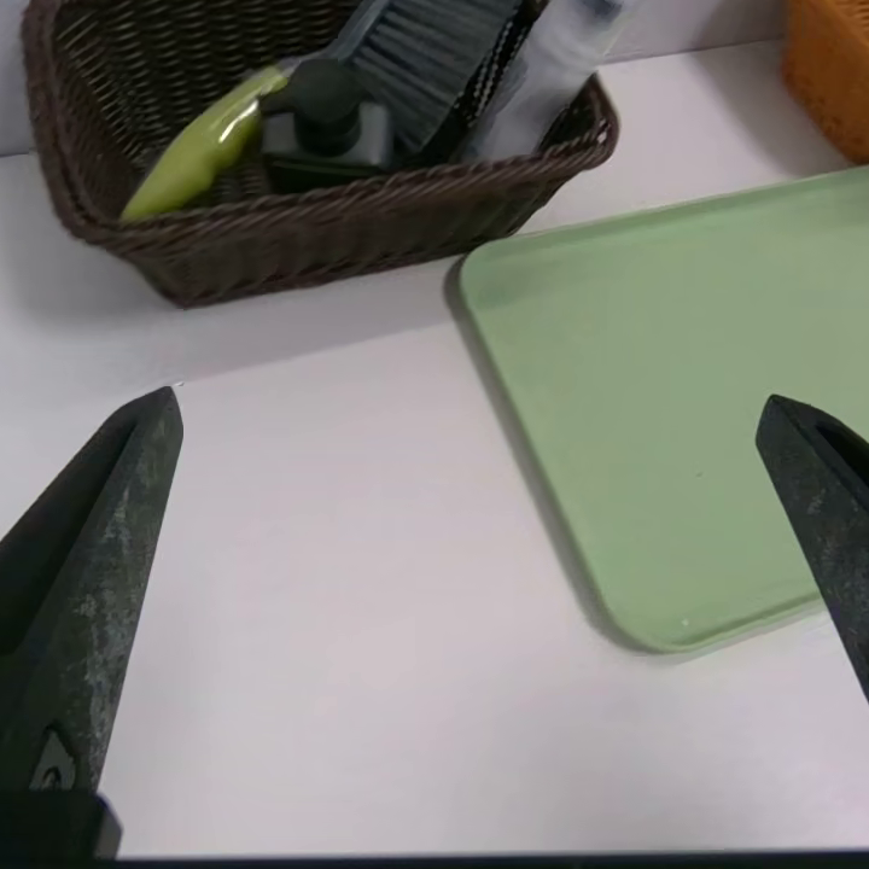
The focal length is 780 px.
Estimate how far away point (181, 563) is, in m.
0.385
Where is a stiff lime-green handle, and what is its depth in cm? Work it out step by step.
Location: (208, 143)
Edge pixels: (135, 220), (283, 72)
Size in pixels = sqrt((283 - 135)^2 + (220 - 72)^2) = 209 px
Physical size ≈ 10.9 cm
Distance from the camera = focal length * physical size / size in pixels = 780 * 10.9 / 209 = 40.7 cm
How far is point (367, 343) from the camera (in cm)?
45.9
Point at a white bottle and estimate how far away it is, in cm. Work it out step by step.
Location: (567, 62)
Edge pixels: (515, 58), (575, 96)
Size in pixels = sqrt((575 - 515)^2 + (96 - 58)^2) = 71 px
Physical size ≈ 3.8 cm
Distance from the camera = focal length * physical size / size in pixels = 780 * 3.8 / 71 = 41.7 cm
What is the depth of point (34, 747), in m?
0.071
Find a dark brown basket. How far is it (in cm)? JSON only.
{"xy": [133, 62], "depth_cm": 47.2}
